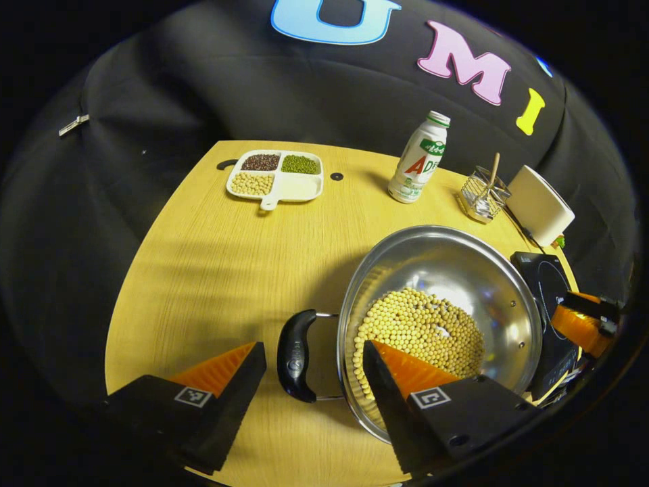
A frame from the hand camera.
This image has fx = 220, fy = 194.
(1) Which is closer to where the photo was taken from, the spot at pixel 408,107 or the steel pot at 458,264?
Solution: The steel pot at 458,264
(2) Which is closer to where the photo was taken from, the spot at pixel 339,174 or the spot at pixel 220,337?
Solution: The spot at pixel 220,337
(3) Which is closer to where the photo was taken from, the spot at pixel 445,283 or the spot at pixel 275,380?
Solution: The spot at pixel 275,380
